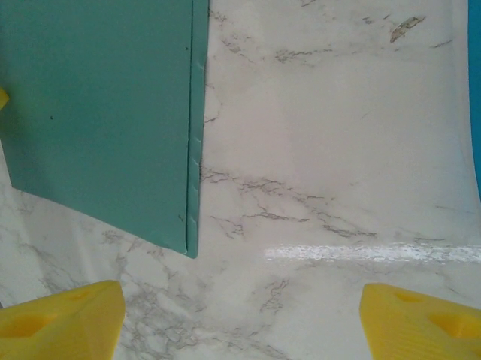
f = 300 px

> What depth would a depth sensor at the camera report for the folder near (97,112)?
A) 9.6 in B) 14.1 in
A) 9.6 in
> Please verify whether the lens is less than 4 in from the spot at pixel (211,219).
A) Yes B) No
B) No
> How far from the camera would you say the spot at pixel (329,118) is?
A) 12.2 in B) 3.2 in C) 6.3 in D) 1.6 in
C) 6.3 in
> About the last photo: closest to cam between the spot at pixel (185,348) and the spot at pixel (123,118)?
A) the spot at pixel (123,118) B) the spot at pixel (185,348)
A) the spot at pixel (123,118)
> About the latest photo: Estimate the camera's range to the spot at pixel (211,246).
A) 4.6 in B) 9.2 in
B) 9.2 in
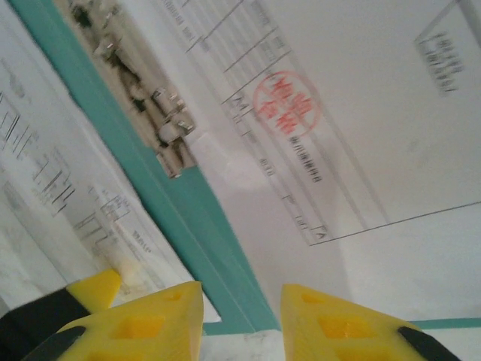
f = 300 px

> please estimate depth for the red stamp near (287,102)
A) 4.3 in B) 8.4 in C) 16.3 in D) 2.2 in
A) 4.3 in
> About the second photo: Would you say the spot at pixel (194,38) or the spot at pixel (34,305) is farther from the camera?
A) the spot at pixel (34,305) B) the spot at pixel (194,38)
A) the spot at pixel (34,305)
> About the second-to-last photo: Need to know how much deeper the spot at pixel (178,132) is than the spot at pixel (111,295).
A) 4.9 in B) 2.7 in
A) 4.9 in
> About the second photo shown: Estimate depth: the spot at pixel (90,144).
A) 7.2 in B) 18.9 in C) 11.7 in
A) 7.2 in
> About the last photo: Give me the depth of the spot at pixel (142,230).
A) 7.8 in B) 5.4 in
A) 7.8 in
